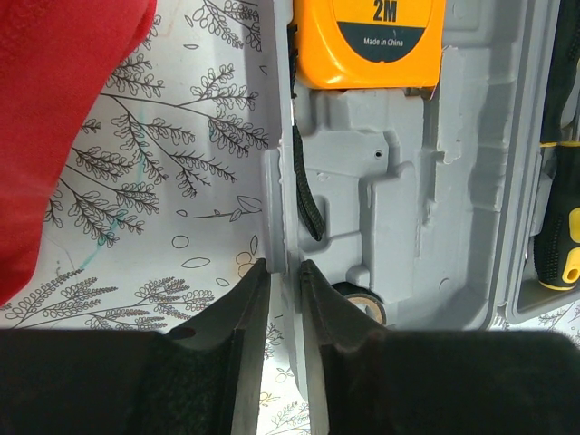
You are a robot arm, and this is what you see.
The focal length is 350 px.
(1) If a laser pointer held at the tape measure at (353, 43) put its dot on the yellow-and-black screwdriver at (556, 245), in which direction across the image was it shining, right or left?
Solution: Right
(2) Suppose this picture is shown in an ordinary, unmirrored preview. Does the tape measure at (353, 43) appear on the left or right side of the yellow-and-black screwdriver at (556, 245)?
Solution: Left
